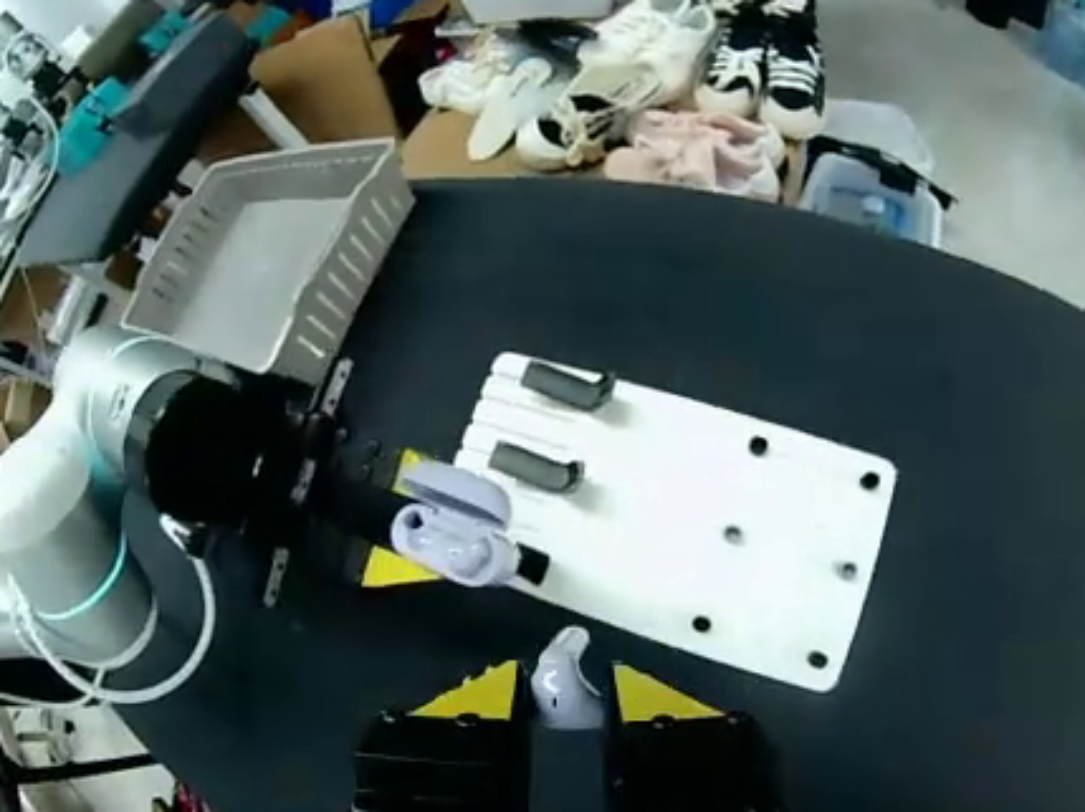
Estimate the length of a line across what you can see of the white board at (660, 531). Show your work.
True size ≈ 15.8 cm
Edges: (630, 629), (700, 402)
Apparent size = sqrt((700 - 630)^2 + (629 - 402)^2) = 238 px
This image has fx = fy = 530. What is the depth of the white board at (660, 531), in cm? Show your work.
Depth = focal length * true size / apparent size = 530 * 15.8 / 238 = 35.2 cm
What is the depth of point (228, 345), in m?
0.500
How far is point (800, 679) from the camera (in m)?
0.298
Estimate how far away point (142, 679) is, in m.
0.429
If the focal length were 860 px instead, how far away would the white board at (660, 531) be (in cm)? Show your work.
Depth = focal length * true size / apparent size = 860 * 15.8 / 238 = 57.1 cm
